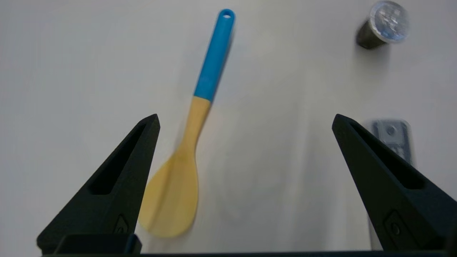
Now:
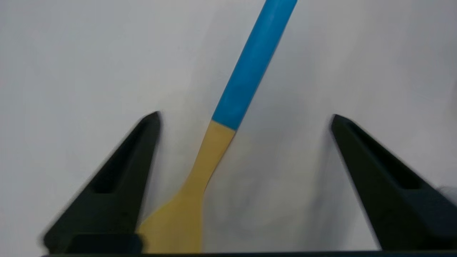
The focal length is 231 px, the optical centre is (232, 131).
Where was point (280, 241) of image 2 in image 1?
[256, 179]
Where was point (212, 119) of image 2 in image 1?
[194, 95]
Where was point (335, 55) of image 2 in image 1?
[270, 50]
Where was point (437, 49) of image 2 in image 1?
[335, 37]
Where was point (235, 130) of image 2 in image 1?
[211, 100]
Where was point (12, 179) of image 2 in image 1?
[60, 161]
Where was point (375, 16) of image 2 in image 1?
[291, 23]
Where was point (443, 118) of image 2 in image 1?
[352, 79]
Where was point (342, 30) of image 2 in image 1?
[272, 34]
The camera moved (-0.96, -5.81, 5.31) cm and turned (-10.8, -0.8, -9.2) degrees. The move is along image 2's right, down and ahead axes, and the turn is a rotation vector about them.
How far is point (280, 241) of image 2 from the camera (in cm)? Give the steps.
In image 1: (256, 179)
Lens distortion: small
Without the rotation = (256, 179) rotated by (10.8, 0.8, 9.2) degrees = (254, 138)
Shift in y = 138 - 241 = -103 px
Pixels from centre = 138 - 131 = 7 px
Depth = (focal length * move down - pixels from centre * move ahead) / shift = (231 * (-5.81) - 7 * 5.31) / (-103) = (-1342.11 - 37.17) / (-103) = -1379.28 / (-103) = 13.4 cm
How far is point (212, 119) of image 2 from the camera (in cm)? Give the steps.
In image 1: (194, 95)
Lens distortion: small
Without the rotation = (194, 95) rotated by (10.8, 0.8, 9.2) degrees = (206, 43)
Shift in y = 43 - 119 = -76 px
Pixels from centre = 43 - 131 = -88 px
Depth = (focal length * move down - pixels from centre * move ahead) / shift = (231 * (-5.81) - (-88) * 5.31) / (-76) = (-1342.11 - (-467.28)) / (-76) = -874.83 / (-76) = 11.5 cm
